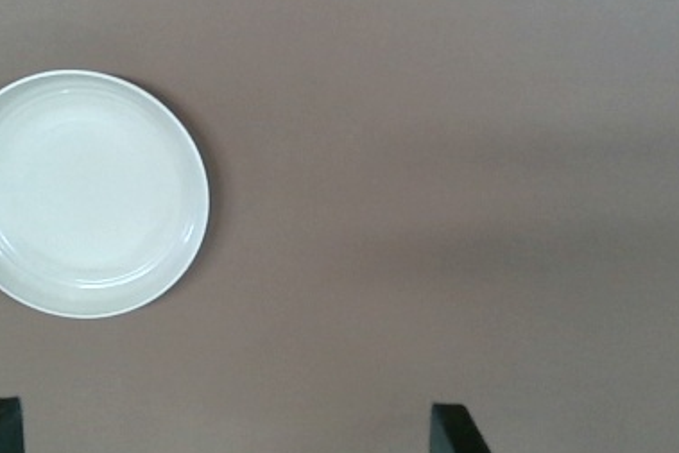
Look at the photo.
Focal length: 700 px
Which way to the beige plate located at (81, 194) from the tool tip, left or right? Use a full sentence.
From the hand's current position, the beige plate located at (81, 194) is to the left.
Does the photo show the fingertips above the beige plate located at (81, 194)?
No.
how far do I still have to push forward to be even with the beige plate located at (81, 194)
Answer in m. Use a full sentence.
Projected onto the approach axis, the distance from the fingertips to the beige plate located at (81, 194) comes to 0.390 meters.
